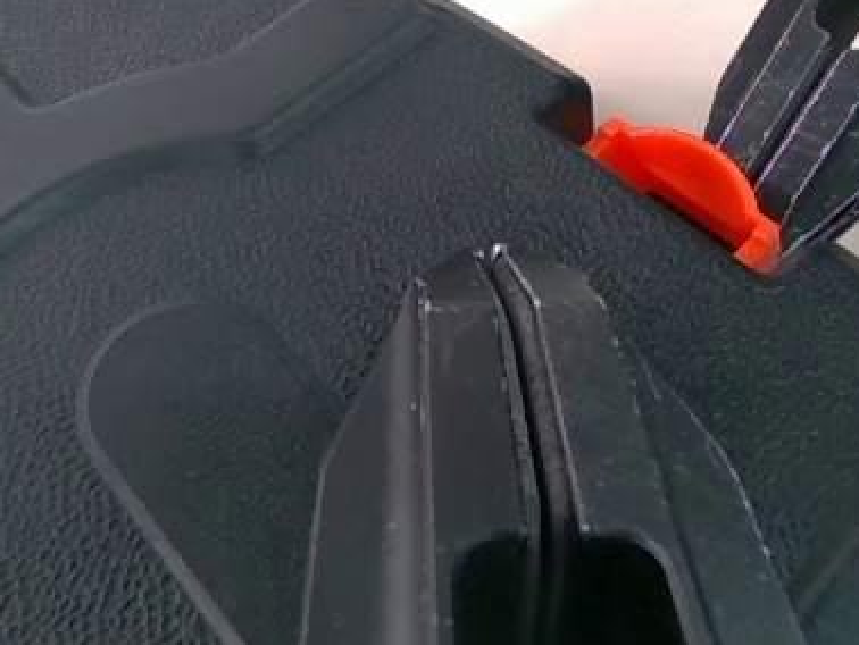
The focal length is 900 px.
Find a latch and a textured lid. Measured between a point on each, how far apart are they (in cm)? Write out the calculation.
Latch: pixel (676, 169), depth ≈ 12.2 cm
Textured lid: pixel (32, 278), depth ≈ 11.4 cm
Gap in the image plane ≈ 8.5 cm
Depth gap = 12.2 - 11.4 = 0.8 cm
Straight-line distance = sqrt(gap in the image plane^2 + depth gap^2) = sqrt(8.5^2 + 0.8^2) = 8.5 cm
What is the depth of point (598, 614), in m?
0.061
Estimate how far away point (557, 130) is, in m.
0.131
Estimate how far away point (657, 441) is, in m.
0.066
